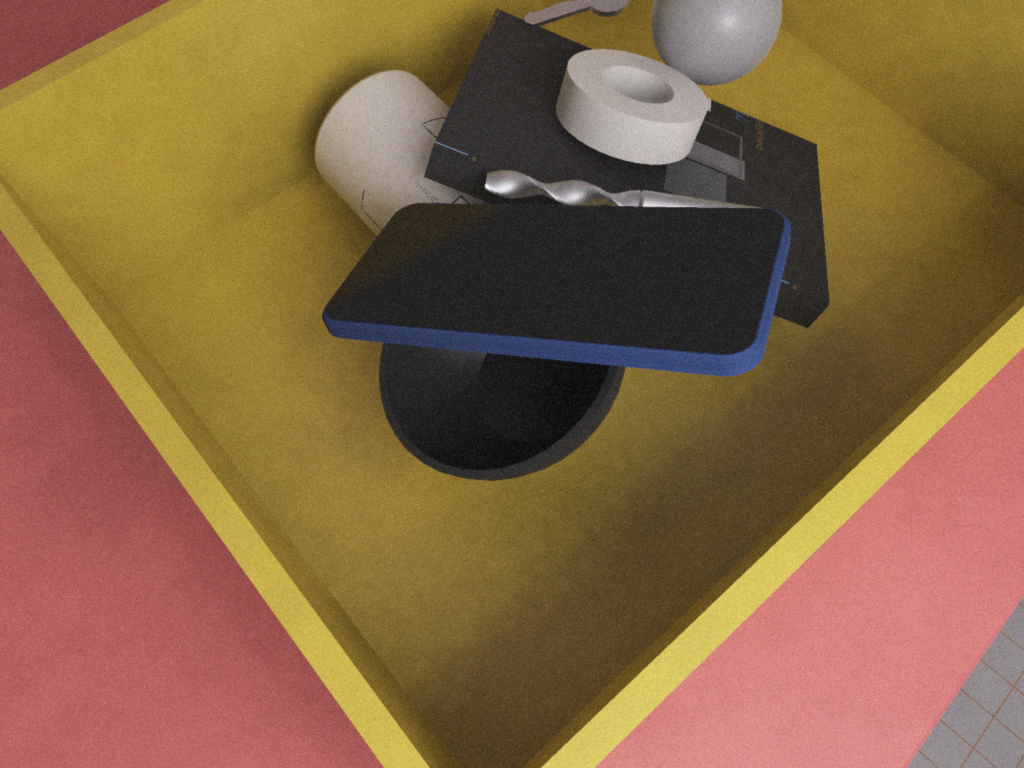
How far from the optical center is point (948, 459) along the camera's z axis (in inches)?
14.24

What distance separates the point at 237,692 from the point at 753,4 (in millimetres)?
349

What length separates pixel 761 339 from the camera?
0.727ft

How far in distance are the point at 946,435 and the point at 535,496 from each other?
18.9 centimetres

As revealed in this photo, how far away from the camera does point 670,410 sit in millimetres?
367

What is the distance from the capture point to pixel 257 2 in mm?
325

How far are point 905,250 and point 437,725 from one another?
314 mm

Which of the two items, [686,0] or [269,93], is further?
[269,93]

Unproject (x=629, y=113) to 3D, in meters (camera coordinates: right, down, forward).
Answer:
(0.047, -0.108, 0.322)

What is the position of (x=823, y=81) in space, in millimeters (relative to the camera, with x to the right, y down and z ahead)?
(173, -168, 449)

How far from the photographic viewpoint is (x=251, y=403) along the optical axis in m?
0.368

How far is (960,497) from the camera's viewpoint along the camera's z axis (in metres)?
0.354

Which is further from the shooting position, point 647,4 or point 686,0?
point 647,4

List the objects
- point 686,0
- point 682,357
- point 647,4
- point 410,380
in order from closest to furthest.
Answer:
1. point 682,357
2. point 410,380
3. point 686,0
4. point 647,4

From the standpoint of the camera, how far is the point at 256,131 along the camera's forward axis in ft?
1.228

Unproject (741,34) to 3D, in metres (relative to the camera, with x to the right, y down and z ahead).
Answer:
(0.096, -0.146, 0.338)

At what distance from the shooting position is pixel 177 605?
0.334 metres

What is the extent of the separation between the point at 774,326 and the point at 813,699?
16.6 cm

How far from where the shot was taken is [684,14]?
0.340 meters

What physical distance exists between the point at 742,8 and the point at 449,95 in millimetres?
170

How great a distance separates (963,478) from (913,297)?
3.58 inches

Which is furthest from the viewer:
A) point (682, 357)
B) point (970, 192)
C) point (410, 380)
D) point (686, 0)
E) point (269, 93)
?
point (970, 192)
